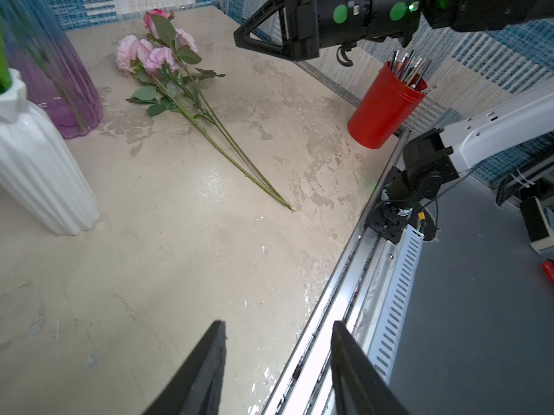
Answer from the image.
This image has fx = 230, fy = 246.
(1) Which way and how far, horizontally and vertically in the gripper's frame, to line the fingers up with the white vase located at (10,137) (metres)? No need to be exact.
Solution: To center the white vase located at (10,137) on the tool axis, the gripper moves 0.21 metres to the left and 0.05 metres up.
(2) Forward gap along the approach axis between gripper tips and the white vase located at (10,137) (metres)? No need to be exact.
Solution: The approach depth from the fingertips to the white vase located at (10,137) is about 0.12 metres.
